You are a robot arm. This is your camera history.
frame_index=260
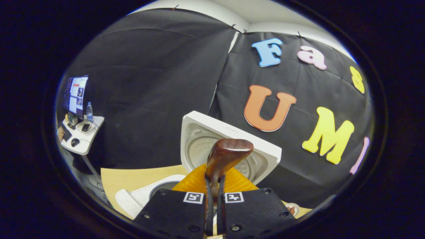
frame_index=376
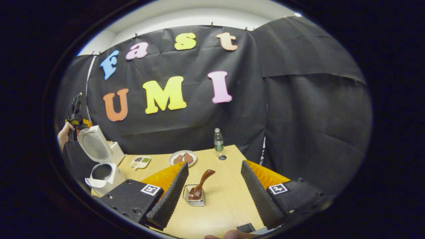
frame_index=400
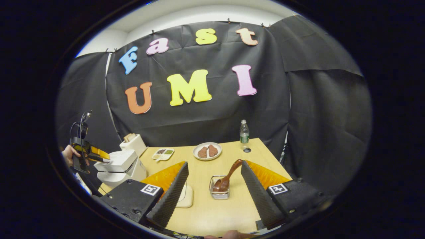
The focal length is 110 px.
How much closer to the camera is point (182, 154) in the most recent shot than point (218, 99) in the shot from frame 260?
12.8 centimeters
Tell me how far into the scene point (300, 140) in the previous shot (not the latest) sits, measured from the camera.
61.7 centimeters
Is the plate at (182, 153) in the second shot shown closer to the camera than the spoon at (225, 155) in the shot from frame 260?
No
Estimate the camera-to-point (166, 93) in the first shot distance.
76.9 centimeters
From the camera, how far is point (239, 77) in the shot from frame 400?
82.1 centimeters
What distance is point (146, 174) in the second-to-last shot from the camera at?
50.4 centimeters
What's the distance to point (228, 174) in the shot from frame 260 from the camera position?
10.9 centimeters
